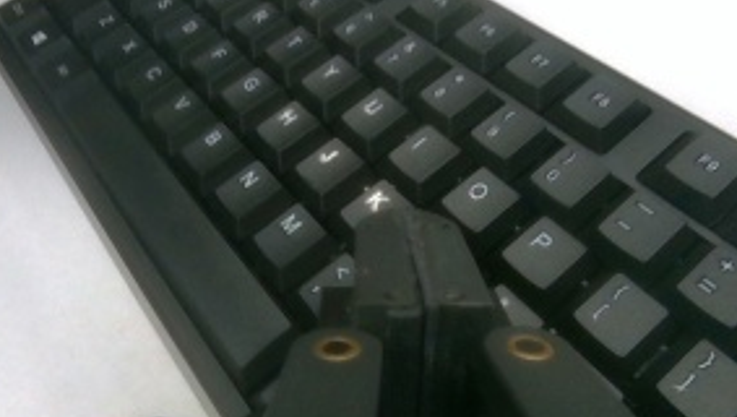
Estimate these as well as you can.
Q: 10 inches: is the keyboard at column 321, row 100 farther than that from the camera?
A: Nope.
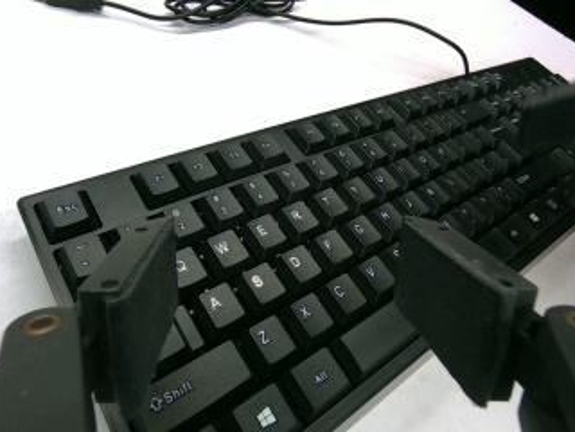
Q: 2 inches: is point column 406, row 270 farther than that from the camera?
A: Yep.
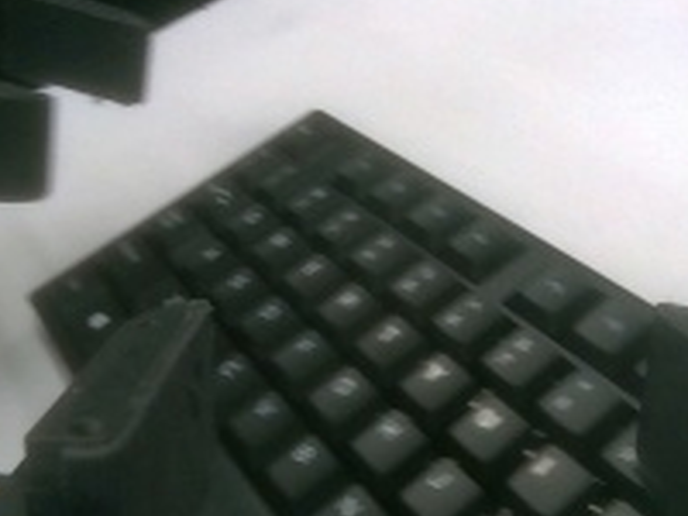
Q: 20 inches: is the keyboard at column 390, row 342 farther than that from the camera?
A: Nope.
